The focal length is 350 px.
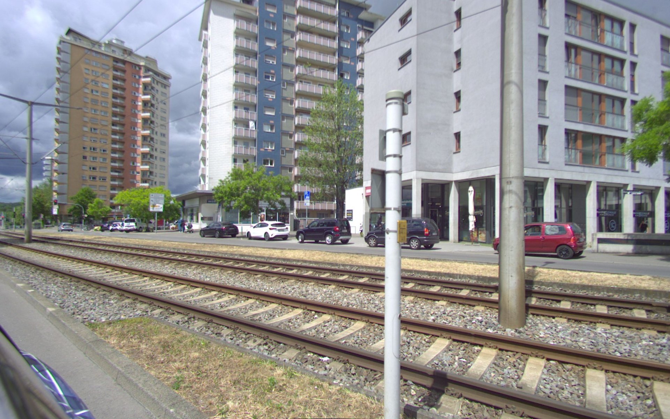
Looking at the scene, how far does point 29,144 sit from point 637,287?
32.7 meters

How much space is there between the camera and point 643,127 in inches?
998

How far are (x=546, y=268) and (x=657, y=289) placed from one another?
3.01 metres

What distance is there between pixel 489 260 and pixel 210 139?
49.4 meters

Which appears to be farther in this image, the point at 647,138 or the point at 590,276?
the point at 647,138

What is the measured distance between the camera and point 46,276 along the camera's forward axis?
33.3 ft

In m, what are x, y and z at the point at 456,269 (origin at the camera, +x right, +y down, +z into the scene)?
(3.79, 1.78, 10.41)

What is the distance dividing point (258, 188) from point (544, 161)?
2098 centimetres

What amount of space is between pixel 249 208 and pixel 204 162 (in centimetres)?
3620

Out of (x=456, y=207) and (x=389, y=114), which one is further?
(x=456, y=207)

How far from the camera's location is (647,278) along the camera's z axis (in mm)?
8211

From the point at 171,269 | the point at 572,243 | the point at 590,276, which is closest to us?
the point at 590,276

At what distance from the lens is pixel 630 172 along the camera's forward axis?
24.7 m

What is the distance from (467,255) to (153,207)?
3922 centimetres

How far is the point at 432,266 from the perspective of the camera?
35.9 feet

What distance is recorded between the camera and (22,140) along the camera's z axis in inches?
944

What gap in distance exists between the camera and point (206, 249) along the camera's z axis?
18.0m

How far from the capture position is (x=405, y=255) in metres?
15.7

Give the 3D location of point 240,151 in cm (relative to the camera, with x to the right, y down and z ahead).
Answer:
(-1410, -864, 5472)

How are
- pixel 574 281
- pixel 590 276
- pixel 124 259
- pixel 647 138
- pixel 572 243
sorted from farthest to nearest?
pixel 647 138
pixel 124 259
pixel 572 243
pixel 590 276
pixel 574 281

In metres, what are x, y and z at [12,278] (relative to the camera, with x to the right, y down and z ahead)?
(-7.29, 1.58, 8.01)

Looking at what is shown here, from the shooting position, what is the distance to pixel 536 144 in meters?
21.4

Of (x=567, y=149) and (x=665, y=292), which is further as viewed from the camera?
(x=567, y=149)
